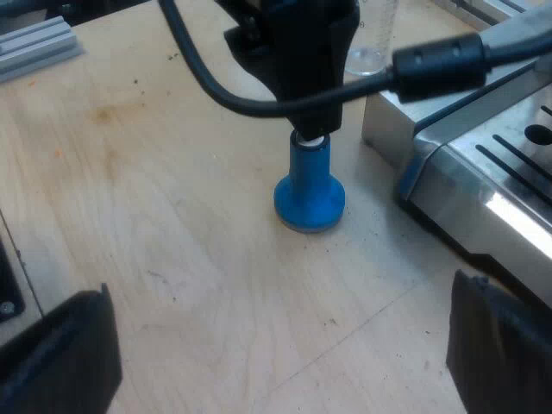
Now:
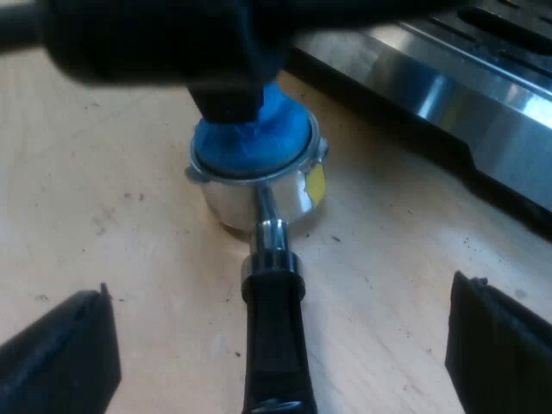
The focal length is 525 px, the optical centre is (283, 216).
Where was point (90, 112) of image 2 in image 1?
[326, 329]
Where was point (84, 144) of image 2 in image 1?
[324, 372]
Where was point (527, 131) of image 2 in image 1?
out of view
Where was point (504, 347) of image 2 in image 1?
on the gripper
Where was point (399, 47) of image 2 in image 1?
out of view
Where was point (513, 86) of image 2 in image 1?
out of view
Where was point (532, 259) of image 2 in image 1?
out of view
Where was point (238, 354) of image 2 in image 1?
out of view
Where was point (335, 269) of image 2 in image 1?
out of view
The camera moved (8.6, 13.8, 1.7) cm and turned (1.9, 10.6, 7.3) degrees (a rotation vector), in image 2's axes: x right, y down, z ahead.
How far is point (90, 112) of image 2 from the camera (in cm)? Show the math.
In image 1: (326, 329)
Lens distortion: small
Corrected for the turn = (326, 329) rotated by (-1.9, -10.6, -7.3) degrees = (244, 347)
Parallax in y = 347 - 112 = 235 px
Pixels from centre = 347 - 216 = 131 px
Depth = (focal length * move down - pixels from centre * move ahead) / parallax = (525 * 13.8 - 131 * 1.7) / 235 = (7245 - 222.7) / 235 = 7022.3 / 235 = 29.9 cm
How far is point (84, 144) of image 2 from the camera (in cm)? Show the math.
In image 1: (324, 372)
Lens distortion: small
Corrected for the turn = (324, 372) rotated by (-1.9, -10.6, -7.3) degrees = (248, 391)
Parallax in y = 391 - 144 = 247 px
Pixels from centre = 391 - 216 = 175 px
Depth = (focal length * move down - pixels from centre * move ahead) / parallax = (525 * 13.8 - 175 * 1.7) / 247 = (7245 - 297.5) / 247 = 6947.5 / 247 = 28.1 cm
